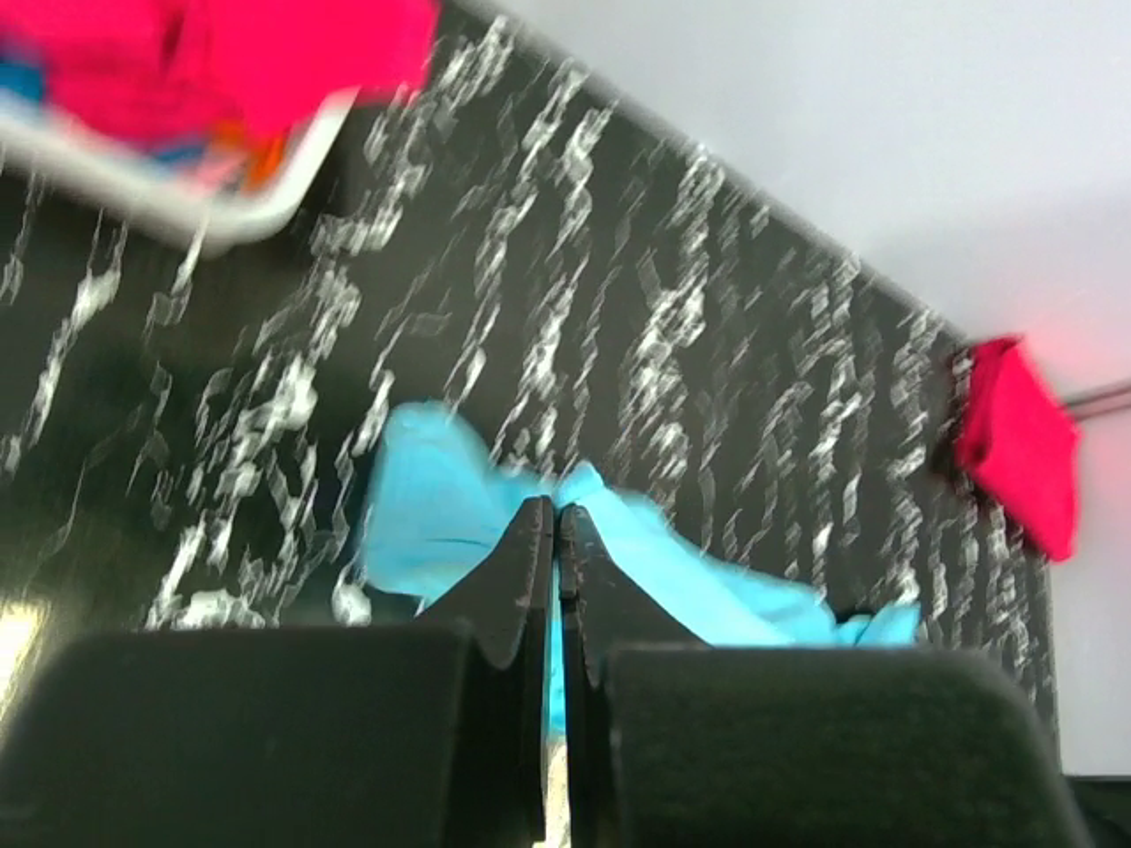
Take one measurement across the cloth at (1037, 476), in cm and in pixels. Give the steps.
Actual size ≈ 23.2 cm
Edge pixels: (971, 374), (1074, 533)
Size in the image = √((1074 − 971)² + (533 − 374)²) = 189 px
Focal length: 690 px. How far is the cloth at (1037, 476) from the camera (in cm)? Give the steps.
Distance = focal length × actual size ÷ size in the image = 690 × 23.2 ÷ 189 = 84.7 cm
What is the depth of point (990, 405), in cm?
80.1
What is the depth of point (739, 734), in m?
0.032
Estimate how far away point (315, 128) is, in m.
0.385
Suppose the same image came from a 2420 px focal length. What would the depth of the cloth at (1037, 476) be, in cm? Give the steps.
Distance = focal length × actual size ÷ size in the image = 2420 × 23.2 ÷ 189 = 297.1 cm
